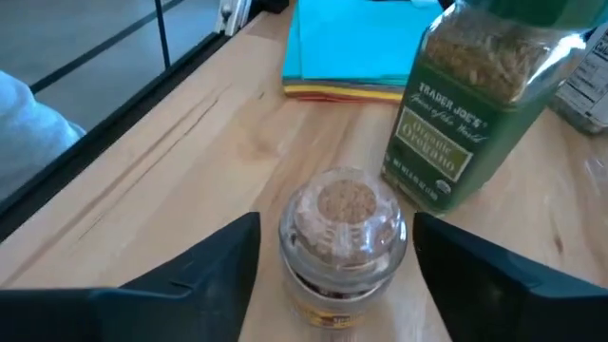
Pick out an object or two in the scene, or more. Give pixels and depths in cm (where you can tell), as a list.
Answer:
- green-labelled oregano jar [456,124]: 11.5 cm
- teal square [366,43]: 22.9 cm
- domed clear lid [344,227]

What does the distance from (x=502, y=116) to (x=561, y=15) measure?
31 millimetres

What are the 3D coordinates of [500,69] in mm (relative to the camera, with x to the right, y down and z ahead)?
(60, -32, 95)

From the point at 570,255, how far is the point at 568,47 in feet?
0.335

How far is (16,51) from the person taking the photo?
1.449 meters

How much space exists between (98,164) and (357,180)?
6.04 inches

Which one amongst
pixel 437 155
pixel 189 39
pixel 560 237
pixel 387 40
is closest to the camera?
pixel 437 155

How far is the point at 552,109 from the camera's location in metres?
0.211

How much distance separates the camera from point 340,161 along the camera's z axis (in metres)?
0.176

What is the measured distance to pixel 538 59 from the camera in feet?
0.299

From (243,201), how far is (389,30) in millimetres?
180

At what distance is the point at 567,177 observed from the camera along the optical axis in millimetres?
174

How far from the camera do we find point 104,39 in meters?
1.545

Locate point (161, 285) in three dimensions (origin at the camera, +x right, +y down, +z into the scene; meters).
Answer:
(-0.028, 0.022, 0.058)

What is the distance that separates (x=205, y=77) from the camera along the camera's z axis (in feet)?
0.737

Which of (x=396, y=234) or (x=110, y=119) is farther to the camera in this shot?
(x=110, y=119)

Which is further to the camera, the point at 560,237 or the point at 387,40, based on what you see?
the point at 387,40

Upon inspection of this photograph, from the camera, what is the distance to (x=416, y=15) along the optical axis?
257 millimetres
